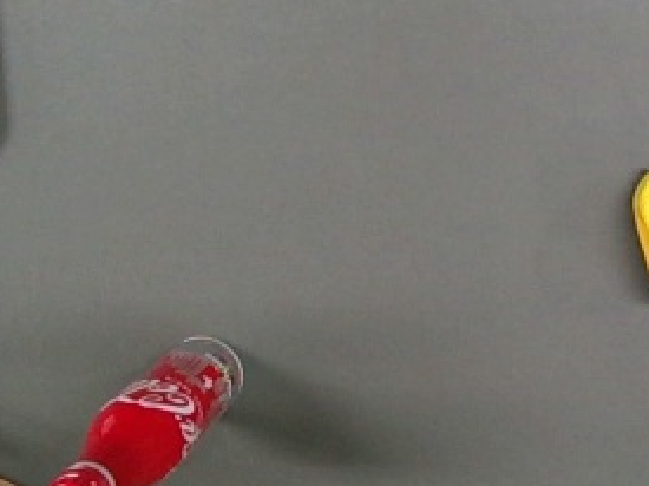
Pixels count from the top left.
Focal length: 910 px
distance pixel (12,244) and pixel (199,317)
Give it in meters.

0.131 meters

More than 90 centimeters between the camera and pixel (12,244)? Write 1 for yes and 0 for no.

0

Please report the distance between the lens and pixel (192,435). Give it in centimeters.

55.2 centimeters

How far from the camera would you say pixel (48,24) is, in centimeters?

61.3 centimeters

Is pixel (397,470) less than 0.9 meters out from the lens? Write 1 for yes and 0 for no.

1

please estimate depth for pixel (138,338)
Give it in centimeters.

64.5 centimeters

